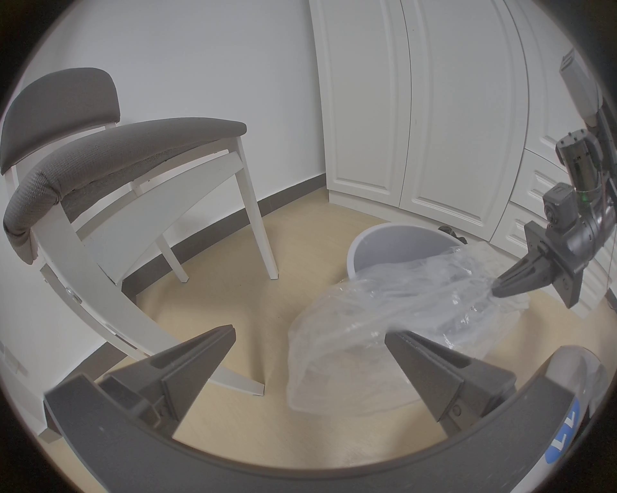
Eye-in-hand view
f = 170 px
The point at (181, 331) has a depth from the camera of 38.5 cm.
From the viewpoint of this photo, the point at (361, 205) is 80.5 cm away.
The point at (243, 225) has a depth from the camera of 81.2 cm.
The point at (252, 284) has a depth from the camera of 52.0 cm.
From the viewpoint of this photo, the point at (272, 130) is 71.5 cm away.
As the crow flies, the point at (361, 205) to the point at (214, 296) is 75.4 cm.
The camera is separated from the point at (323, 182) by 114.0 cm.
